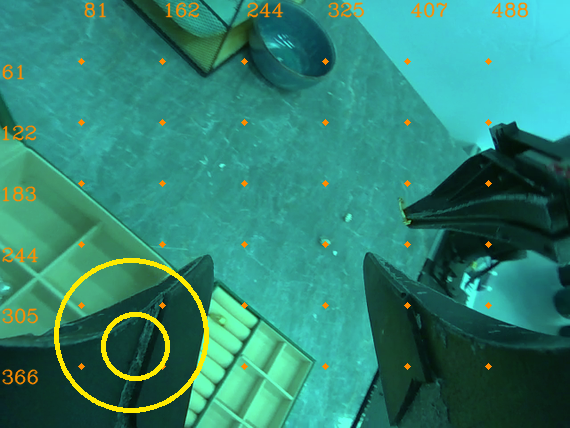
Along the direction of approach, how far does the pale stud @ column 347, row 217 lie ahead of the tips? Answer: 26.5 cm
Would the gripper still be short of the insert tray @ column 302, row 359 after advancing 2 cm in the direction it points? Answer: yes
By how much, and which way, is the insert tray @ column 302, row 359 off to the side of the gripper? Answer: 1.6 cm right
